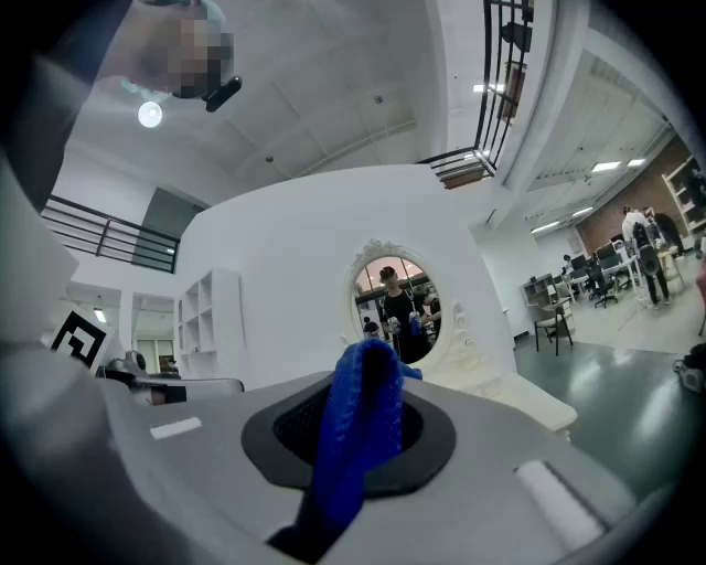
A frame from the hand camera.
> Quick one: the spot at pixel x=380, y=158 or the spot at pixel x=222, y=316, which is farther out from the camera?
the spot at pixel x=380, y=158
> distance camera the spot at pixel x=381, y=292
roughly 89.2 cm
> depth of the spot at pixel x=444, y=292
roughly 70.7 cm
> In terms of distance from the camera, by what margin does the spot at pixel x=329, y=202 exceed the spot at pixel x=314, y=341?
roughly 15.0 cm
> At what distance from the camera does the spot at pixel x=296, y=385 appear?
roughly 7.8 cm
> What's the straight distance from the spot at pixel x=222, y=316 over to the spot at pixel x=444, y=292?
roughly 146.9 cm
